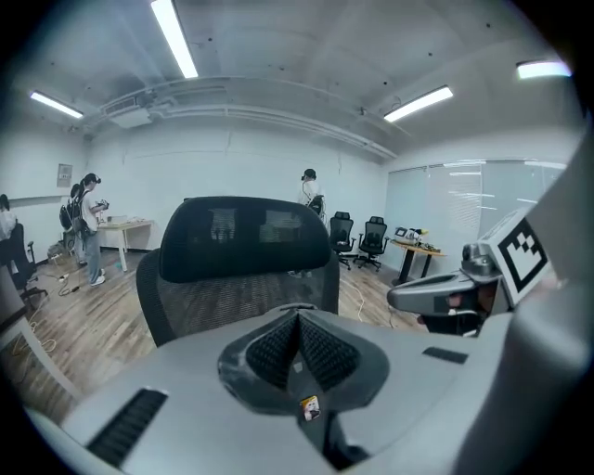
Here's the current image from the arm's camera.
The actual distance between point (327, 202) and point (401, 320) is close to 254 centimeters.
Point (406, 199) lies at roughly 262 centimeters from the camera.
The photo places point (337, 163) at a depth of 293 centimeters.
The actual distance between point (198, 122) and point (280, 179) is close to 220 centimeters.
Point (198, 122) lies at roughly 205 centimeters from the camera.
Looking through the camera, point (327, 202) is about 301 centimeters away.
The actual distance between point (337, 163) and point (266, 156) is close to 159 centimeters.
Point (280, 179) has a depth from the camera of 272 centimeters.
